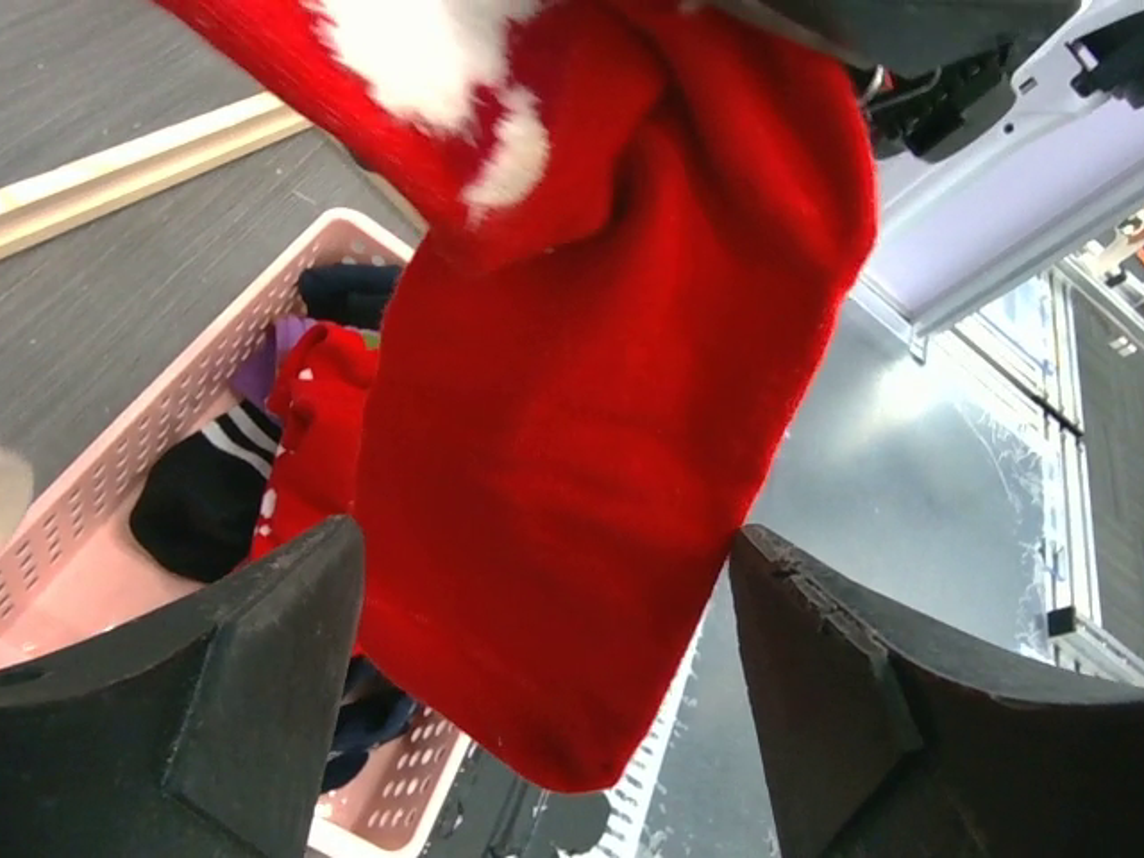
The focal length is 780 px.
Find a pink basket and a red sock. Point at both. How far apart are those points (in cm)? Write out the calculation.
Pink basket: at (74, 581), depth: about 37.1 cm
Red sock: at (631, 272), depth: about 11.6 cm
Gap in the image plane: about 26.3 cm
Depth gap = 37.1 - 11.6 = 25.5 cm
Distance = sqrt(gap in the image plane^2 + depth gap^2) = sqrt(26.3^2 + 25.5^2) = 36.6 cm
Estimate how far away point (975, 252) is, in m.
0.823
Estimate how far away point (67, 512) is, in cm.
33.4
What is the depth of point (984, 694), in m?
0.062
